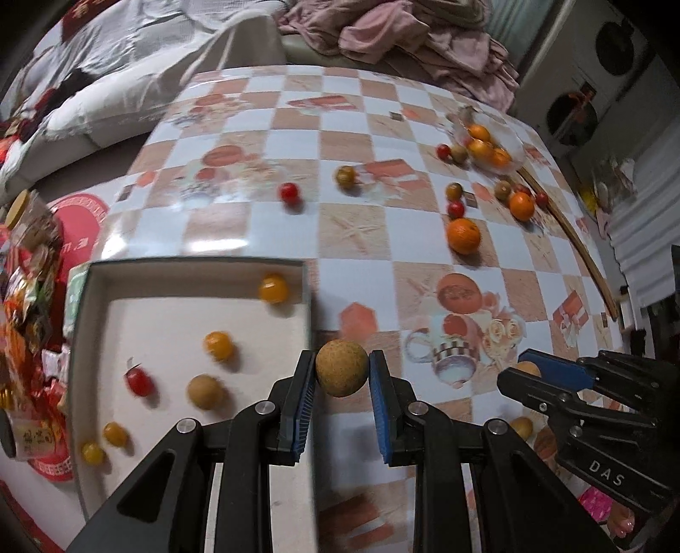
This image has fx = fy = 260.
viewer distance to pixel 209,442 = 0.061 m.
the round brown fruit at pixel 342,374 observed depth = 0.106 m.
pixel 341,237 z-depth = 0.237 m.
